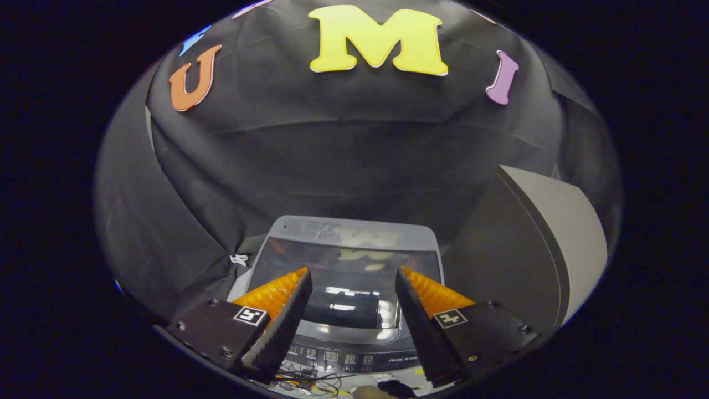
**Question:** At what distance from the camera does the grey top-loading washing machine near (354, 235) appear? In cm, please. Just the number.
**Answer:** 30.6

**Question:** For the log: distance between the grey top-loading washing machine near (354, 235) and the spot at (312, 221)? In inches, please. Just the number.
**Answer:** 3.3

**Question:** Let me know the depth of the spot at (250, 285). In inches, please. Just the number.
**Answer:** 9.0

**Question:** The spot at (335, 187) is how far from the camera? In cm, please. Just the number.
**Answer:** 62.2

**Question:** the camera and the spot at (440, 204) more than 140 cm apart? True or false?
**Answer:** False.

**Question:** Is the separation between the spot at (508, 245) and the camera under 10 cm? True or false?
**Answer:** False.

